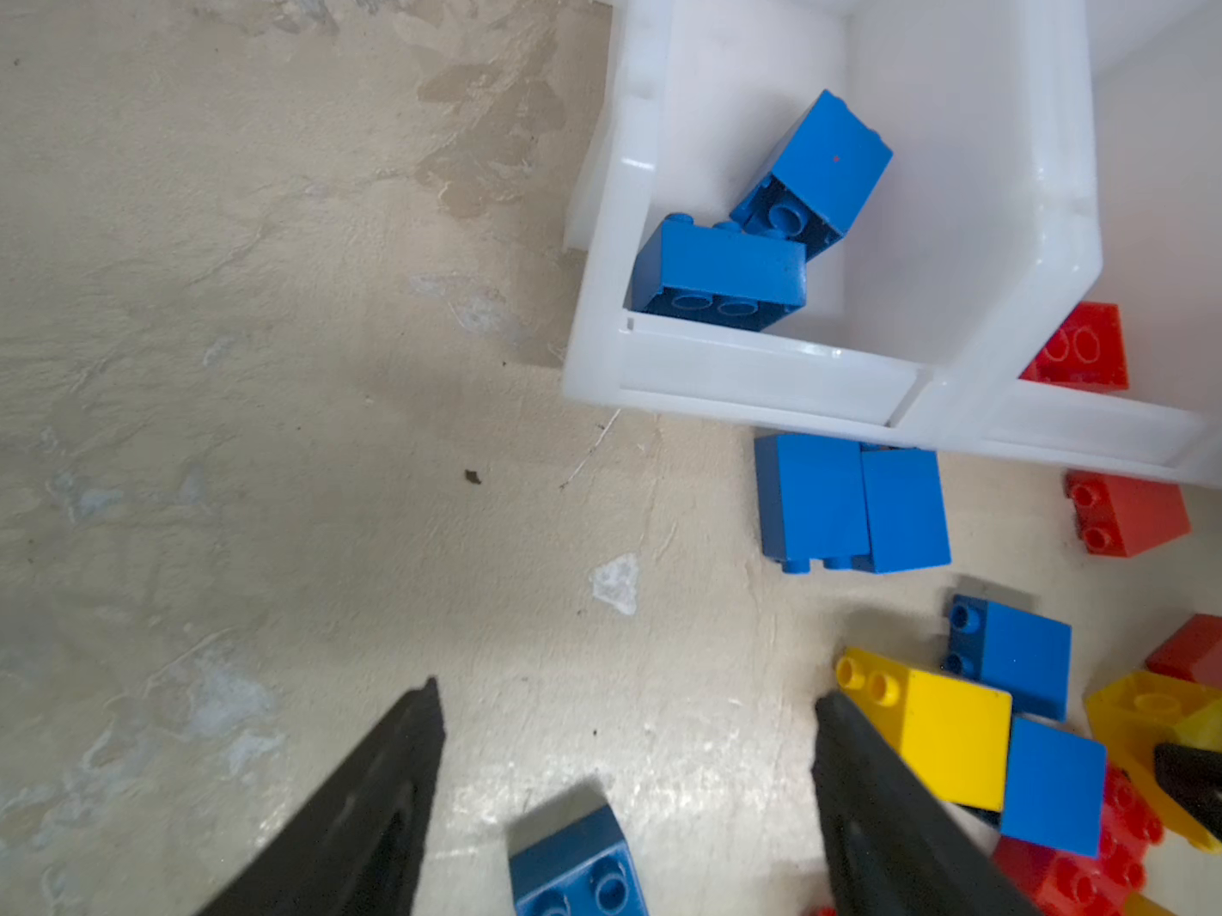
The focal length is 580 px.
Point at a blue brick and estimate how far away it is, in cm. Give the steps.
Position in the image: (1010, 646)
Endpoints: (950, 643), (1069, 671)
Size in the image = √((1069 - 950)² + (671 - 643)²) = 122 px
True size ≈ 4.3 cm
Depth = focal length · true size / size in the image = 580 · 4.3 / 122 = 20.4 cm
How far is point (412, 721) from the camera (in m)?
0.09
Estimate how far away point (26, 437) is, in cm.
15.0
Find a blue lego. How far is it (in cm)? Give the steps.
Position in the image: (826, 167)
Endpoints: (773, 151), (859, 210)
Size in the image = √((859 - 773)² + (210 - 151)²) = 104 px
True size ≈ 3.3 cm
Depth = focal length · true size / size in the image = 580 · 3.3 / 104 = 18.4 cm
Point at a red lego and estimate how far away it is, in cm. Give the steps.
Position in the image: (1130, 514)
Endpoints: (1076, 512), (1189, 524)
Size in the image = √((1189 - 1076)² + (524 - 512)²) = 114 px
True size ≈ 4.5 cm
Depth = focal length · true size / size in the image = 580 · 4.5 / 114 = 22.9 cm
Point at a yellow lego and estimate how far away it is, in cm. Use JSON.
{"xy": [941, 718], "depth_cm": 17.3}
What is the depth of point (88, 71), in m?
0.17
